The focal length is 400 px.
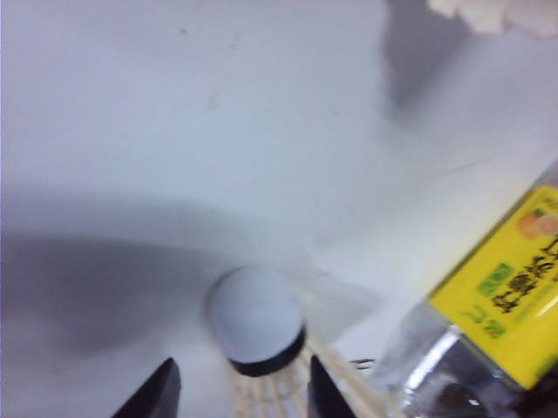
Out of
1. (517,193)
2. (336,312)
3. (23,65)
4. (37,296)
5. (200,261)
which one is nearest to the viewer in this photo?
(23,65)

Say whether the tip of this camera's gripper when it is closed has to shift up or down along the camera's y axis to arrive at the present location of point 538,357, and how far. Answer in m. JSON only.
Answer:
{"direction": "down", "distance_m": 0.031}

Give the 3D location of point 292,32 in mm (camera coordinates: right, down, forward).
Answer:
(2, -40, 90)

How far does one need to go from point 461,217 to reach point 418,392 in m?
0.10

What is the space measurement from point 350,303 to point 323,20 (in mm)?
124

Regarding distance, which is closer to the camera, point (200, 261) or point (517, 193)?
point (200, 261)

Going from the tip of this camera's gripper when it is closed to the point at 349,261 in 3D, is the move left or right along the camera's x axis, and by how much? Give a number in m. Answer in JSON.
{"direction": "right", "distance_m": 0.035}

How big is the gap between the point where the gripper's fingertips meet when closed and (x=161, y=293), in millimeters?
34

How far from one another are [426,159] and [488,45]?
41mm

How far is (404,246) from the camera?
0.17m

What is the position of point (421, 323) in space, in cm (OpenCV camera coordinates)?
(7.5, 6.3, 21.7)

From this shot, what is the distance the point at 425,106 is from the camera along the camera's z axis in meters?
0.13

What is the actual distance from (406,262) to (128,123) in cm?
14.2

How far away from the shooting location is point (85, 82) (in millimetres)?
74

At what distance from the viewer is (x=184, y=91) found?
0.09 metres

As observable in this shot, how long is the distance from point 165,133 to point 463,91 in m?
0.10

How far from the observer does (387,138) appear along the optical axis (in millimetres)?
128

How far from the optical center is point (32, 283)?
0.300ft

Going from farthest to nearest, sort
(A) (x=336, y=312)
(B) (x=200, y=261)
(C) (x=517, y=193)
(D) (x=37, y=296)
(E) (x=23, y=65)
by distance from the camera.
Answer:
(C) (x=517, y=193) → (A) (x=336, y=312) → (B) (x=200, y=261) → (D) (x=37, y=296) → (E) (x=23, y=65)

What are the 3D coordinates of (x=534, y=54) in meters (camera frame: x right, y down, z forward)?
(0.091, -0.056, 0.144)

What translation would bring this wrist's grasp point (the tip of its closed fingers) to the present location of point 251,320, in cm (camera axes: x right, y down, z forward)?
(-0.1, -0.4, 2.0)

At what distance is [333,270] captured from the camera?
155mm

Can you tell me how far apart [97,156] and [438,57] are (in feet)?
0.32

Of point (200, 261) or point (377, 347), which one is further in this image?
point (377, 347)

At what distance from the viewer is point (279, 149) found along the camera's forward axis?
107mm

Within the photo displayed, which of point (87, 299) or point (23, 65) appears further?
point (87, 299)

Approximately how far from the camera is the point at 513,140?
17.1 centimetres
